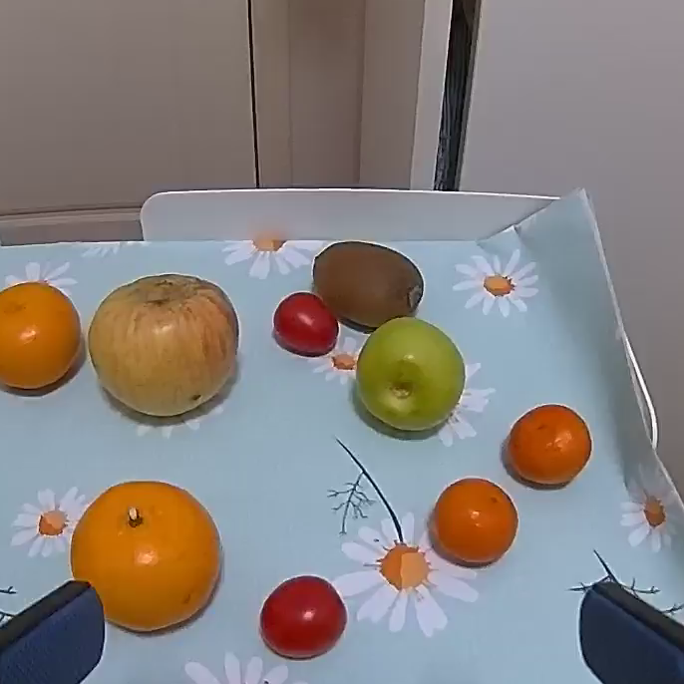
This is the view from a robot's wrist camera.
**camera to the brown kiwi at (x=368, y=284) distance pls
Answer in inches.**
The brown kiwi at (x=368, y=284) sits 15.5 inches from the camera.

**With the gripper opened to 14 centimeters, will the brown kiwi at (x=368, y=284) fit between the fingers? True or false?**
True.

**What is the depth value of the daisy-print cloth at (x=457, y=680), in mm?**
Measured from the camera, the daisy-print cloth at (x=457, y=680) is 278 millimeters away.

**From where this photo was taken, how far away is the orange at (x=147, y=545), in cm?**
The orange at (x=147, y=545) has a depth from the camera of 26.5 centimeters.

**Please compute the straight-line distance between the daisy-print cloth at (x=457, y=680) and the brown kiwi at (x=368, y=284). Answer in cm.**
The vector from the daisy-print cloth at (x=457, y=680) to the brown kiwi at (x=368, y=284) has a length of 21.2 centimeters.

